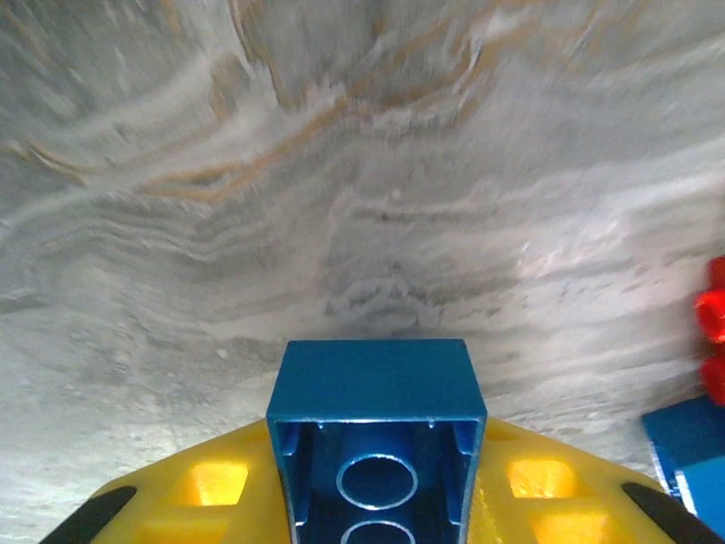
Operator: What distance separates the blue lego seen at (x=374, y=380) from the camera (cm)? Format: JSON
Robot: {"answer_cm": 7.8}
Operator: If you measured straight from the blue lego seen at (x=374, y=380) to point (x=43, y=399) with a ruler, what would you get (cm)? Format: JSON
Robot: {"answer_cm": 8.9}
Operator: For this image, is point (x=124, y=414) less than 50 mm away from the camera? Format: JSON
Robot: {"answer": false}
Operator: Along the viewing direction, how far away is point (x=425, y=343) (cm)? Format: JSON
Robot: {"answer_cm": 8.6}
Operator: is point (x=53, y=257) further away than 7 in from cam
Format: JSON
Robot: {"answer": false}
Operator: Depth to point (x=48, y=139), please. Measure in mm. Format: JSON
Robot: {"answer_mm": 82}
